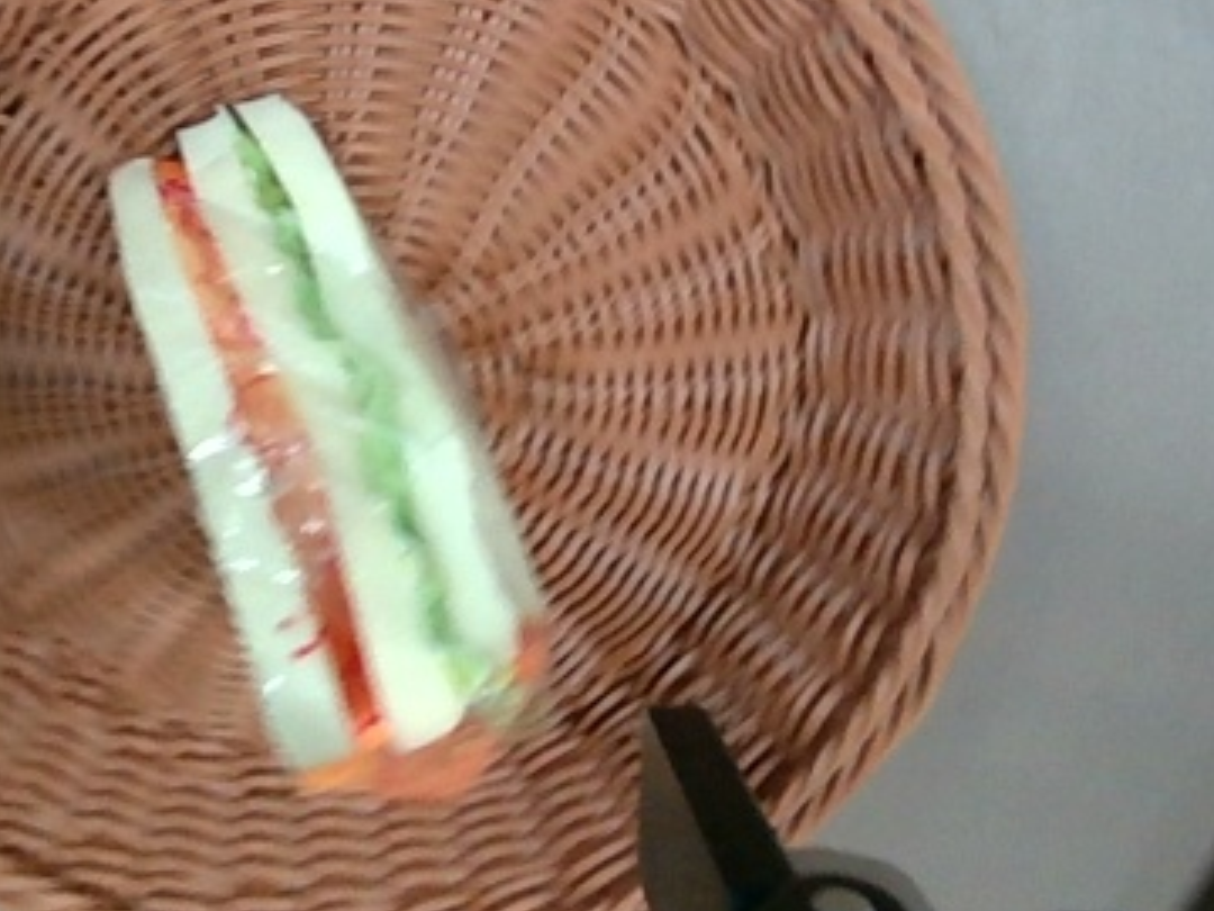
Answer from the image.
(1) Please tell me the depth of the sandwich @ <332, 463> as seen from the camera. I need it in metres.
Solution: 0.235 m.
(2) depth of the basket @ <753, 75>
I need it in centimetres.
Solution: 29.5 cm.
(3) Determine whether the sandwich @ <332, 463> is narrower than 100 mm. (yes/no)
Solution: Yes.
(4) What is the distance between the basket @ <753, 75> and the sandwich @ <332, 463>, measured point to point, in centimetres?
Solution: 13.5 cm.
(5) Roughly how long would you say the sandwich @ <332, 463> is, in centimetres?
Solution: 14.0 cm.
